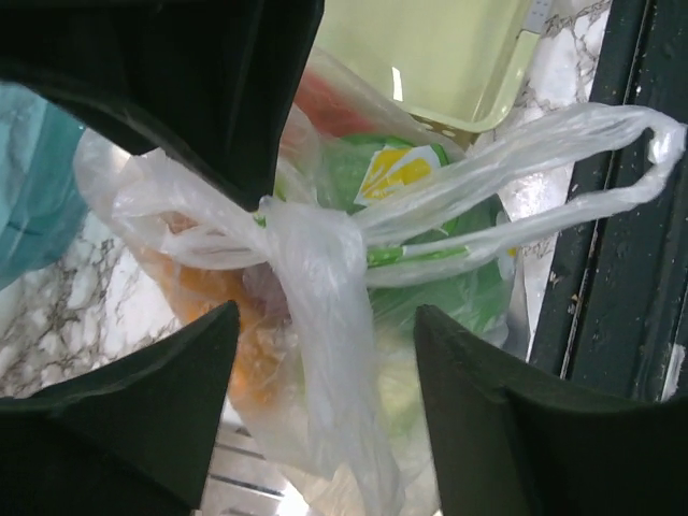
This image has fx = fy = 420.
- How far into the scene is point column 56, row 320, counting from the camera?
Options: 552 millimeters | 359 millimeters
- 359 millimeters
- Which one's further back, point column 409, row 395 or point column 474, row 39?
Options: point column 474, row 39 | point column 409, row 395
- point column 474, row 39
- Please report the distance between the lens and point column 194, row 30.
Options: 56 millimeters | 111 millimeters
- 111 millimeters
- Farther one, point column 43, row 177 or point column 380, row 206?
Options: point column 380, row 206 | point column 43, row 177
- point column 43, row 177
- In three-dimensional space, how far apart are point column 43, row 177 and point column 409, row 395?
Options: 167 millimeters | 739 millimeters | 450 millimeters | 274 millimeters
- 274 millimeters
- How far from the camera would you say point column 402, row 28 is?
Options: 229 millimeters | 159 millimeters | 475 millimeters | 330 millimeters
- 330 millimeters
